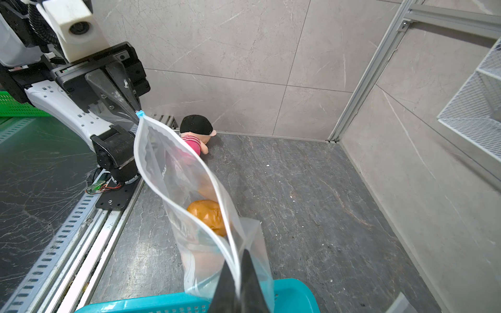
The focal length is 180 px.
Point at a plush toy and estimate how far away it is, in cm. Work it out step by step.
Pixel: (197, 131)
Edge pixels: (184, 118), (207, 141)
Apparent size = sqrt((207 - 184)**2 + (141 - 118)**2) = 33 px
Physical size ~ 10.8 cm
Depth = focal length * physical size / apparent size = 180 * 10.8 / 33 = 58.9 cm
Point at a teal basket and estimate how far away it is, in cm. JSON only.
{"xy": [294, 299], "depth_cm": 27.8}
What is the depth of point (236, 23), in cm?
54.0
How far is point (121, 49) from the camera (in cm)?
24.5
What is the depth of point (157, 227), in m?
0.419
